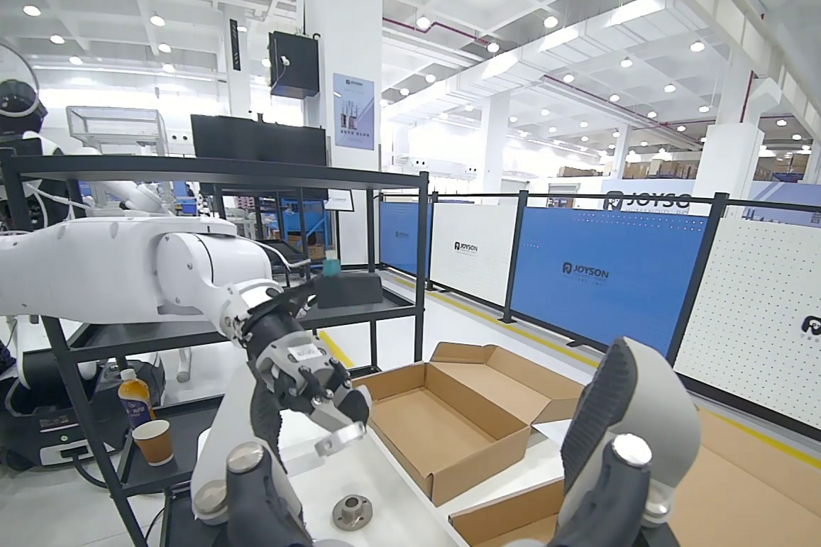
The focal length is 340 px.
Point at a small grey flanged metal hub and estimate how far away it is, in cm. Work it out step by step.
Location: (354, 509)
Edge pixels: (332, 512), (372, 512)
Size in pixels = 372 - 332 = 40 px
Physical size ≈ 5.3 cm
Distance = focal length * physical size / size in pixels = 340 * 5.3 / 40 = 45.0 cm
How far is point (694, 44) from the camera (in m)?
3.358
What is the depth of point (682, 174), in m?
5.501
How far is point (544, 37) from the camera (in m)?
3.853
